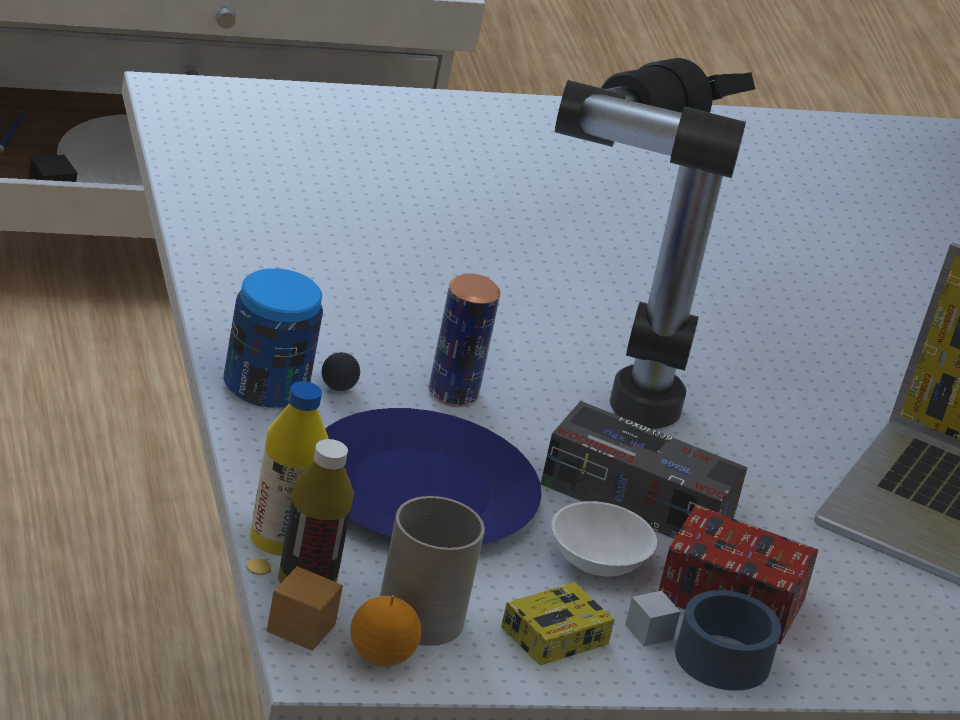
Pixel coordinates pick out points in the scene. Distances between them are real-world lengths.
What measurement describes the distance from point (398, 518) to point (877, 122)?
4.197ft

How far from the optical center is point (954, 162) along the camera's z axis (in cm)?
441.1

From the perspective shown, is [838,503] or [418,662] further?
[838,503]

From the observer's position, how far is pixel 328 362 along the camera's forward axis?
3744 mm

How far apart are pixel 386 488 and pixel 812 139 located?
0.99 m

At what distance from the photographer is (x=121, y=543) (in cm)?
450.8

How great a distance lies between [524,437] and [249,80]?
733 mm

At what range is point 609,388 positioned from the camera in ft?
12.65

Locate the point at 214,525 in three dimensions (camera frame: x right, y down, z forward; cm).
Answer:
(-33.1, 20.6, 457.4)

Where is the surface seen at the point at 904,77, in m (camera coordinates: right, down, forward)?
(0.686, -0.456, 5.930)

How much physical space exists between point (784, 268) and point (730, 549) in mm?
667

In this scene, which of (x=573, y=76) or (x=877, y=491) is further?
(x=573, y=76)

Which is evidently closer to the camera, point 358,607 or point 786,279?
point 358,607

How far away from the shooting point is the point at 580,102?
3.85 meters

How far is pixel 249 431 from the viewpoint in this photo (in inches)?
144.59

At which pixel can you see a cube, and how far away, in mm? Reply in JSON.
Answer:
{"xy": [304, 608], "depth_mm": 3372}

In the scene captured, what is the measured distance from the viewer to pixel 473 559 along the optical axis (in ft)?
11.15

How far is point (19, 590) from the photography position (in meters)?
4.39
